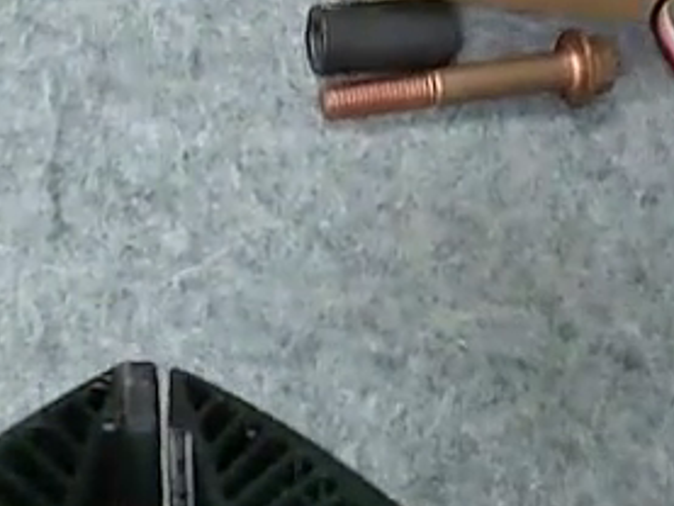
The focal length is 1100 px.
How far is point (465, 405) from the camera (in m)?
0.266
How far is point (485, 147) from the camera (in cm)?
28.5
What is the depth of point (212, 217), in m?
0.276
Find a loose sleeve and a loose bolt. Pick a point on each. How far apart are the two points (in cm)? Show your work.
Loose sleeve: pixel (383, 32), depth ≈ 27.6 cm
Loose bolt: pixel (468, 83), depth ≈ 27.8 cm
Difference across the image ≈ 2.5 cm
Depth difference = 27.8 − 27.6 = 0.2 cm
Distance = √(difference across the image² + depth difference²) = √(2.5² + 0.2²) = 2.5 cm
